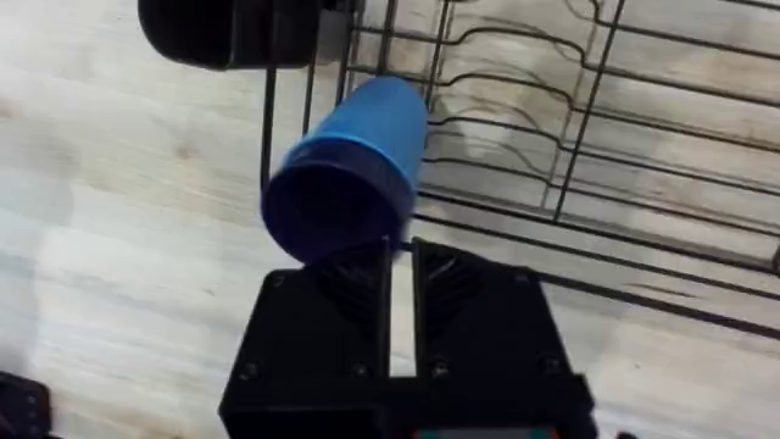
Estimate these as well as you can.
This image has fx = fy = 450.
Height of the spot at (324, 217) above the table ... 108 millimetres.
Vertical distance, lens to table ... 340 millimetres.
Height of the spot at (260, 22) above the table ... 106 millimetres.
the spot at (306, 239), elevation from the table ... 121 millimetres.
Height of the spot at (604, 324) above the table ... 0 millimetres.
